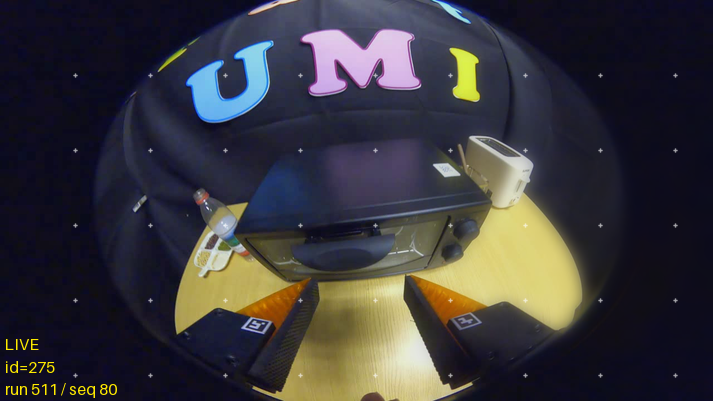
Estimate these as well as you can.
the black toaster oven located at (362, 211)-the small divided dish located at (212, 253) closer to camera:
black toaster oven
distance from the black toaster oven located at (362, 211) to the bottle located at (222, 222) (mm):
236
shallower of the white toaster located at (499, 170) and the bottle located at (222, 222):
bottle
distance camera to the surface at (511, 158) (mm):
337
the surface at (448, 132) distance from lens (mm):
643
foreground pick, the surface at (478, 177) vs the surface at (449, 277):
surface at (449, 277)
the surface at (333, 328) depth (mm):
243
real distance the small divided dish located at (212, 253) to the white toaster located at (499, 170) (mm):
828
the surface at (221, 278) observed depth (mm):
330
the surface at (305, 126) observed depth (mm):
536
